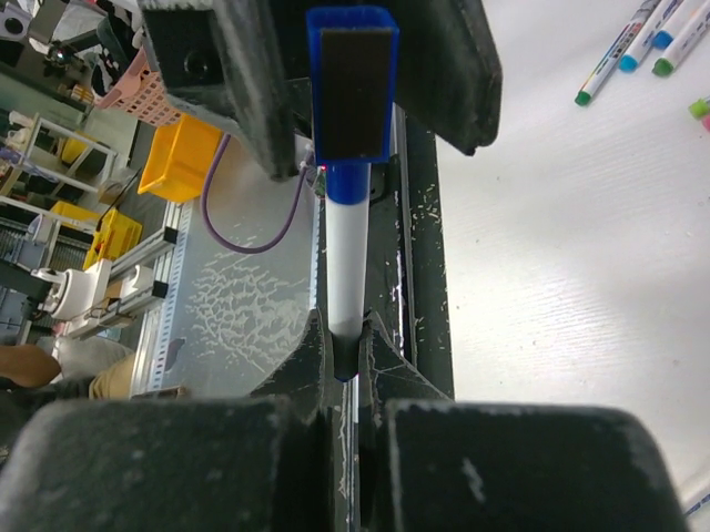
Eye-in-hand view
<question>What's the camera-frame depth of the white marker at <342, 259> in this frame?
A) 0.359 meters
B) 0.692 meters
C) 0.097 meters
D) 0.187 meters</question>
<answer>C) 0.097 meters</answer>
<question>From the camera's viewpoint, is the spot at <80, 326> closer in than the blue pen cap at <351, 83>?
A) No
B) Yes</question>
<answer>A) No</answer>
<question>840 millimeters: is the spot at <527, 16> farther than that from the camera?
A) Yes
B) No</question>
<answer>B) No</answer>
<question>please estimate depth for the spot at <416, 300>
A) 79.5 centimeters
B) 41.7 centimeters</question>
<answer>B) 41.7 centimeters</answer>
